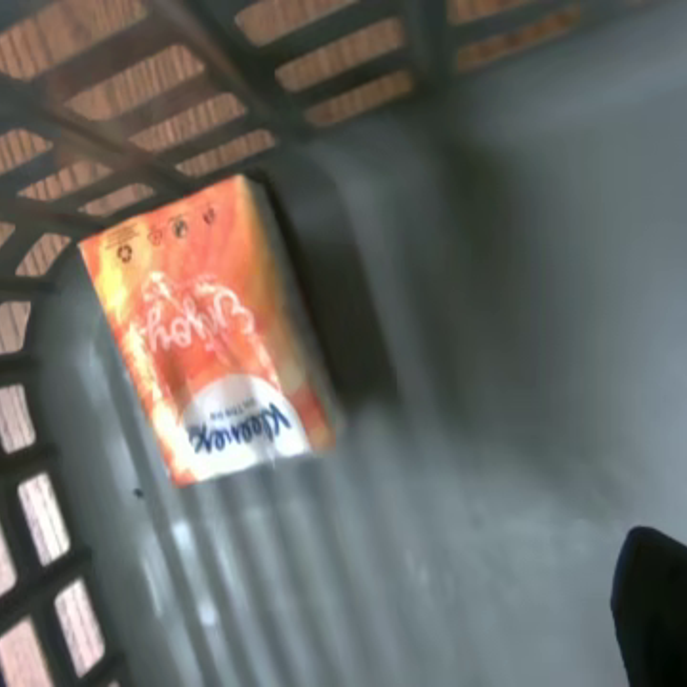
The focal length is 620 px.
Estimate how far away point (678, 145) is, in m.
0.158
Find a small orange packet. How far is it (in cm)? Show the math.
Location: (187, 266)
Edges: (166, 206), (262, 462)
Apparent span = √((262 - 166)² + (462 - 206)²) = 273 px
True span ≈ 7.3 cm
Distance = focal length × true span / apparent span = 620 × 7.3 / 273 = 16.6 cm
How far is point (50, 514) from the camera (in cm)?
19.0
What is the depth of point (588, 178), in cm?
16.4
